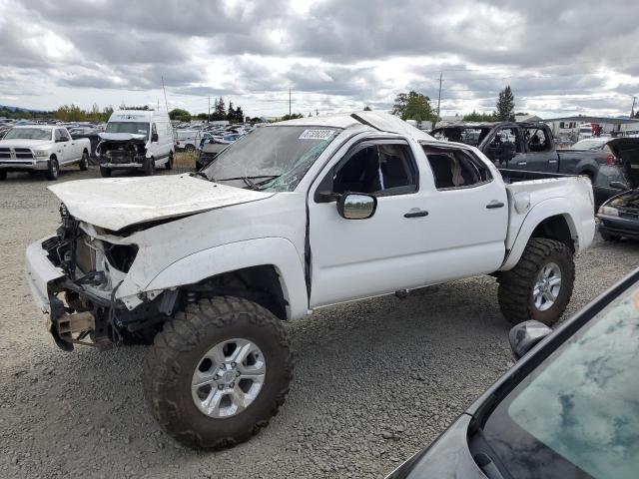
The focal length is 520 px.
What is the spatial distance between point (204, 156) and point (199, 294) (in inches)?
448

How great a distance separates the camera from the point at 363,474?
2.93 m

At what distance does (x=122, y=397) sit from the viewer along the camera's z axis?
3678mm

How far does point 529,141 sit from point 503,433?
9.95 metres

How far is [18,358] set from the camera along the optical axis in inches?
164

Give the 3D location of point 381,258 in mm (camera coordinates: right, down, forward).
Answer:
(461, 144, 3855)

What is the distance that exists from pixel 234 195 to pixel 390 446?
1.87 m

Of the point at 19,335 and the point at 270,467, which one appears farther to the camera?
the point at 19,335

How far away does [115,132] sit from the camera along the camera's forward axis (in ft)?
60.4

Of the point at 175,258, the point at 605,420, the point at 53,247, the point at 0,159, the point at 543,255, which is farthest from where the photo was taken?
the point at 0,159

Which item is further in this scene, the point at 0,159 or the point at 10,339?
the point at 0,159

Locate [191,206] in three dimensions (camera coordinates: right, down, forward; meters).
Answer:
(-0.77, -0.20, 3.12)

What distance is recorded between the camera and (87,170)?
19.9 meters

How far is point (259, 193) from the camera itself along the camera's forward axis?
345cm

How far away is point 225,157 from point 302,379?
2037 mm

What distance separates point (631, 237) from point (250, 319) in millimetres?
7228

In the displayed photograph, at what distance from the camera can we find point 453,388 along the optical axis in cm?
384

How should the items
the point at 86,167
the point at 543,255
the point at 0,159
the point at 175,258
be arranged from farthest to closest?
the point at 86,167, the point at 0,159, the point at 543,255, the point at 175,258

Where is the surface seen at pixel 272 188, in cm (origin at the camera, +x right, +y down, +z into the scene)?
(-33, -36, 365)

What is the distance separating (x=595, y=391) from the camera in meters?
1.62

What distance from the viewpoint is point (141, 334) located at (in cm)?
360

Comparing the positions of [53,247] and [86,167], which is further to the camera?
[86,167]

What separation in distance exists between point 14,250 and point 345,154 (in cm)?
589
